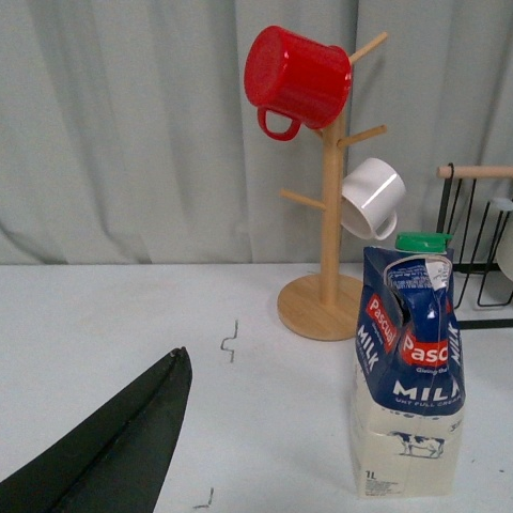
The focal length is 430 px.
* **jaw tips to the milk at x=406, y=429 forward along the approach axis (meters):** 0.11
* **the milk at x=406, y=429 side-to-side offset from the fingertips (meters):** right 0.05
* **the milk at x=406, y=429 up/down from approach axis (gripper frame) (meters):** down 0.16
